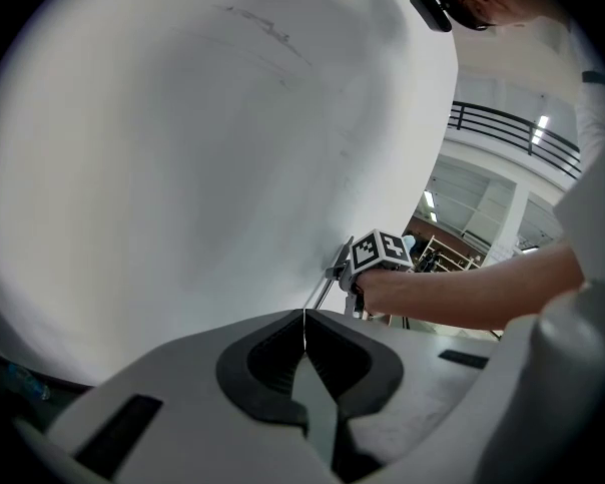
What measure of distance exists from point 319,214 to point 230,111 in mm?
233

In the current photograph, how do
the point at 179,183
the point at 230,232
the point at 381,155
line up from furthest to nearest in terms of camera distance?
the point at 381,155 → the point at 230,232 → the point at 179,183

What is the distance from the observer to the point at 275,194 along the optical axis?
236mm

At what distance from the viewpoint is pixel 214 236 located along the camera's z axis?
0.215m

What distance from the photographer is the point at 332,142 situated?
0.236 m

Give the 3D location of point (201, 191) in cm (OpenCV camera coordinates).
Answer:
(-13.4, -6.6, 17.3)

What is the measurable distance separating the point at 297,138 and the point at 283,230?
0.161 metres

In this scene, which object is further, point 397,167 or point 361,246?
point 397,167

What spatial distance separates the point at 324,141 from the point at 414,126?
14.85 inches

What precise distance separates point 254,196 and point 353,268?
0.207m

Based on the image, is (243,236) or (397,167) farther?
(397,167)

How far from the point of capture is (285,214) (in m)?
0.265

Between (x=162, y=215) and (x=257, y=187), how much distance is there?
139mm

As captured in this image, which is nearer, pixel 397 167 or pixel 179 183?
pixel 179 183

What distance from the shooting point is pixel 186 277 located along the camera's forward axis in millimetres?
218

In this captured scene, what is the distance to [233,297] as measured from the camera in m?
0.298

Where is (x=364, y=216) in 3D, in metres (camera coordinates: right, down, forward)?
(0.172, -0.069, 0.401)

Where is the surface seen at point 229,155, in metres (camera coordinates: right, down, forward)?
(-0.095, -0.112, 0.170)

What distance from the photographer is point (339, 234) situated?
0.378 m

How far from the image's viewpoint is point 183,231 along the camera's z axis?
0.604ft

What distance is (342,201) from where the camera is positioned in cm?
32.4

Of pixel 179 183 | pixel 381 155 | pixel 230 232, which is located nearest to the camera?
pixel 179 183
